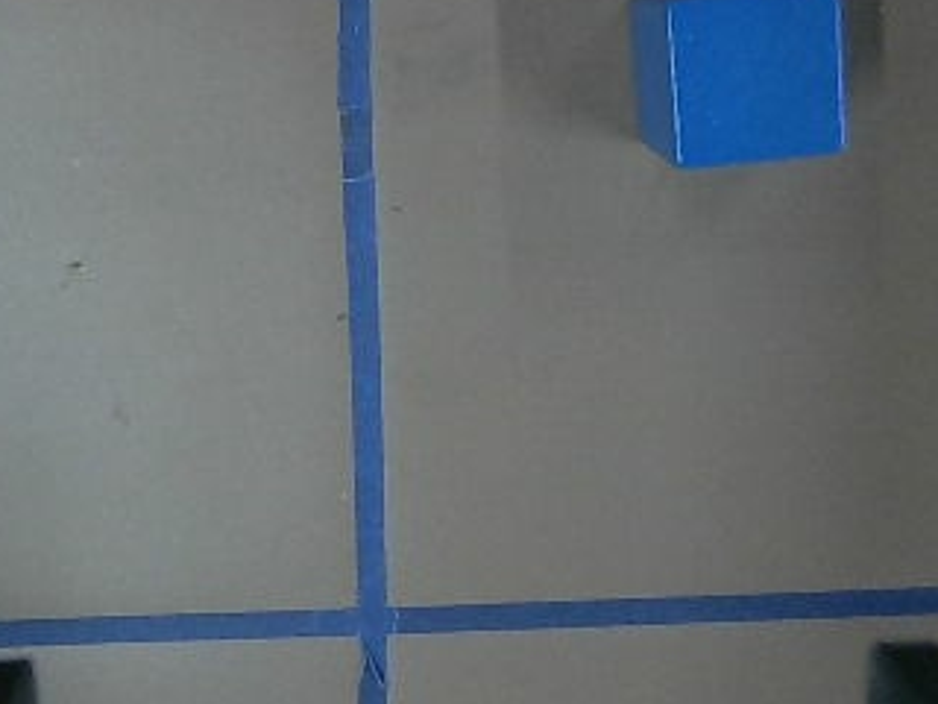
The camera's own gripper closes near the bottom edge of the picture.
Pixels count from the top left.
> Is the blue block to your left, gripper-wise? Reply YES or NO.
NO
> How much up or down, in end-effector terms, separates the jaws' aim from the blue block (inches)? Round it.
up 3 inches
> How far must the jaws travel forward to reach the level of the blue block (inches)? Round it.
approx. 9 inches
